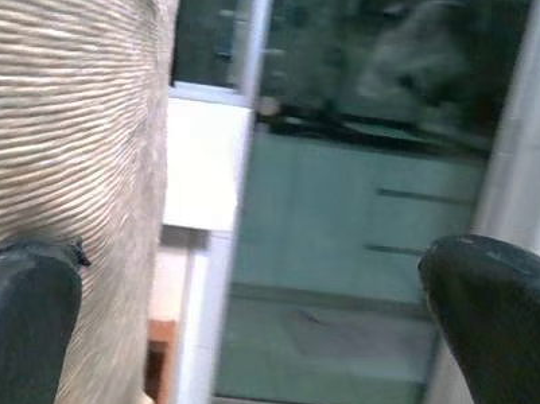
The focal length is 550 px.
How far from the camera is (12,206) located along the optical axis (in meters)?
0.091

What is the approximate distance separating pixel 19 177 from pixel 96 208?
2.7 centimetres

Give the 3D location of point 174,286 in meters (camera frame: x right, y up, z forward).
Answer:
(-0.115, -0.101, 0.645)

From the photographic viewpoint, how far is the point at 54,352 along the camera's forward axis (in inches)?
3.11

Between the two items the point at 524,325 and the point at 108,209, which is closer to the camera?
the point at 524,325

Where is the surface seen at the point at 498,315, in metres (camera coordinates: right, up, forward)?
(0.032, -0.016, 0.081)

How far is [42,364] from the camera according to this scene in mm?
74

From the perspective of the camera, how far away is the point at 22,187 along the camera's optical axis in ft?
0.300

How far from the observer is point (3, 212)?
0.089 meters

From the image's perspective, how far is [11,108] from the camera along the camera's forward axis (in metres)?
0.084

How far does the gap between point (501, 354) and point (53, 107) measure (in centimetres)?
8.1

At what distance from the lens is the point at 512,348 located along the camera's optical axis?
0.251 feet

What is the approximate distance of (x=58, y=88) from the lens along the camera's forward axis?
0.310 feet

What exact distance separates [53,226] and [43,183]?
0.034 feet

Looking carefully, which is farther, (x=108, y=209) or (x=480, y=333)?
(x=108, y=209)

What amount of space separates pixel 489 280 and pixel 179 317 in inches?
23.73

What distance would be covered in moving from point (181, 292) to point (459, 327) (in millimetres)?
580

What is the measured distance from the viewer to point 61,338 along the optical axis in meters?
0.082

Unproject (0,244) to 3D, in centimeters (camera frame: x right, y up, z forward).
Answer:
(-4.6, -0.7, 8.9)

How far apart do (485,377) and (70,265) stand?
0.214 ft
